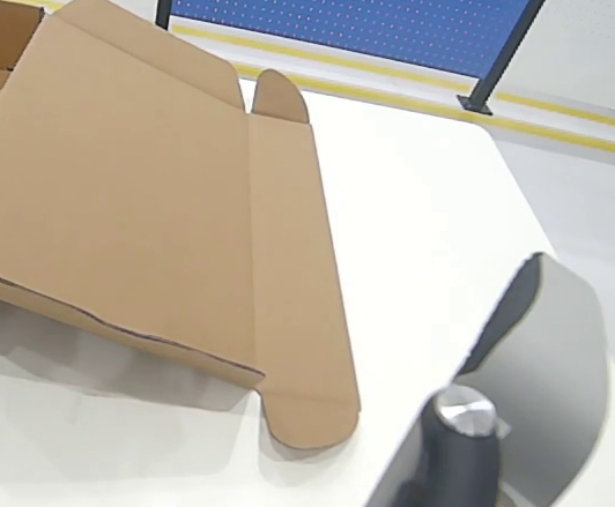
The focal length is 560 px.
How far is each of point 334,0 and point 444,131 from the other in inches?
79.02

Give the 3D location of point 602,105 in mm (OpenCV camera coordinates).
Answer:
(1327, -673, 2875)

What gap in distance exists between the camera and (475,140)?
63.9 cm

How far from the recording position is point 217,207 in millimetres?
402

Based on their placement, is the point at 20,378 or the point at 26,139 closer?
the point at 20,378

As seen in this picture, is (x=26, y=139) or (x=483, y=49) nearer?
(x=26, y=139)

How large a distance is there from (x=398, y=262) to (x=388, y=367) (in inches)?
4.11

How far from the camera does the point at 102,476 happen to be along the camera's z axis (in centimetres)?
26.3

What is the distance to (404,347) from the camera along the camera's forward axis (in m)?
0.40

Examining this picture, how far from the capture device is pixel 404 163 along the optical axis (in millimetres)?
564

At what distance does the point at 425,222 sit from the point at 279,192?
0.428 feet

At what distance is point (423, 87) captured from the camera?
269.8cm

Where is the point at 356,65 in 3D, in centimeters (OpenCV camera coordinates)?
(21.8, -85.8, 266.5)

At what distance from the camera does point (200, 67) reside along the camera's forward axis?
0.53m

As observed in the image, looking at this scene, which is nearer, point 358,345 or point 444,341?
point 358,345

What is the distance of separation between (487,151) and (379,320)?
0.30m

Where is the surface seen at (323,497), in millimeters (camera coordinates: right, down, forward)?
(9, 130, 301)

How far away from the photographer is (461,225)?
0.52 metres

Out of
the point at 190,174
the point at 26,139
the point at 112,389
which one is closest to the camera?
the point at 112,389

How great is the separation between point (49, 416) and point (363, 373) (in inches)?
7.71

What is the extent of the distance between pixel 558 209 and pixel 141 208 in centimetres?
213.2

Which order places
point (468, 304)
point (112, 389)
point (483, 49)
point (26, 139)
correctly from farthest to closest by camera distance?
point (483, 49)
point (468, 304)
point (26, 139)
point (112, 389)

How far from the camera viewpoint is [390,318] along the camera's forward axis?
0.41 m
